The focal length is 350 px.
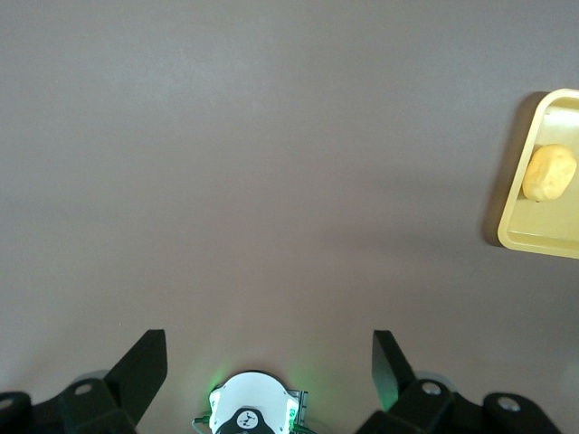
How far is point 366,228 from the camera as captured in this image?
0.630 metres

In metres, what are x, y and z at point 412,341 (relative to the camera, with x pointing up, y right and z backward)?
(-0.238, 0.236, -0.688)

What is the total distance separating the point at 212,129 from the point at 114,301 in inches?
15.88

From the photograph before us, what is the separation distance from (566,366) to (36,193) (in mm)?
1070

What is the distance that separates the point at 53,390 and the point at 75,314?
216mm

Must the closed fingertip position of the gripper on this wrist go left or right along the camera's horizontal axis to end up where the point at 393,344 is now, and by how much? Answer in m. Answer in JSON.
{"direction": "right", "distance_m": 0.050}

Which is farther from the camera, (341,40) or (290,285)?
(290,285)

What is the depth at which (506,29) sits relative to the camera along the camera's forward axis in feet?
1.730

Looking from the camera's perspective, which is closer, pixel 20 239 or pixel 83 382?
pixel 83 382

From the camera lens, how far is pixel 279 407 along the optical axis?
2.271 feet

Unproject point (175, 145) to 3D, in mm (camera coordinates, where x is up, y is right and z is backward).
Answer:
(131, -202, -607)

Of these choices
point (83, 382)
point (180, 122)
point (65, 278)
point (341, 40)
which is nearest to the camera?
point (83, 382)

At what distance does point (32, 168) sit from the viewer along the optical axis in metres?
0.634

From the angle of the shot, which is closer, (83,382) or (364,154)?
(83,382)

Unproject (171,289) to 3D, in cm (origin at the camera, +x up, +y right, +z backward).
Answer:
(-13.6, -23.8, -68.8)

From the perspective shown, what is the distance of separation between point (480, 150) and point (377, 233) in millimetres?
219

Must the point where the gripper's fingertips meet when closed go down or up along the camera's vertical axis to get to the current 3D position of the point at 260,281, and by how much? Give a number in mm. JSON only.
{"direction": "down", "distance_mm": 54}

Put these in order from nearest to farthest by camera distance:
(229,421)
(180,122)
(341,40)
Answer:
(341,40) → (180,122) → (229,421)

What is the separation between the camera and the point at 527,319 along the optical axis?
2.165 ft

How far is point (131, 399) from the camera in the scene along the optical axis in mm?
119

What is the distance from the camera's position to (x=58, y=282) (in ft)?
2.295

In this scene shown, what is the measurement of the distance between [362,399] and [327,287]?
0.887 ft

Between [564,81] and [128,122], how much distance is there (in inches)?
27.99

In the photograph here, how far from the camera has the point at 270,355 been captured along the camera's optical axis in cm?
71.8

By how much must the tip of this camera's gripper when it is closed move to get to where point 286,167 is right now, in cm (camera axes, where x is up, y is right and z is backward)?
(15.4, 0.0, -44.3)

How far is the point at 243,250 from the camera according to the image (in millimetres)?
655

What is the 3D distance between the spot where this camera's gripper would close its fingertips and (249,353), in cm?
59.9
